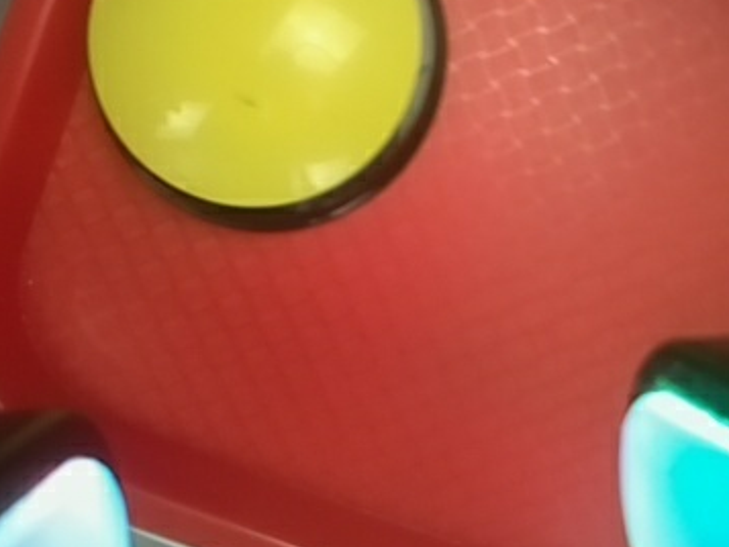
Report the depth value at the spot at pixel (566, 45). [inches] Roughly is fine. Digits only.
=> 7
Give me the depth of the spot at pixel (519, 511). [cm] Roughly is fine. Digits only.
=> 19
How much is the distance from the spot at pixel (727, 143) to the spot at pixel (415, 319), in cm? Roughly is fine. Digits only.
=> 10
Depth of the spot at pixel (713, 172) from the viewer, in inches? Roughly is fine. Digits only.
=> 7
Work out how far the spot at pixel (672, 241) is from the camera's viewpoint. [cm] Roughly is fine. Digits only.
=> 18
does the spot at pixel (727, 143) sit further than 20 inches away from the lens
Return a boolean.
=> false
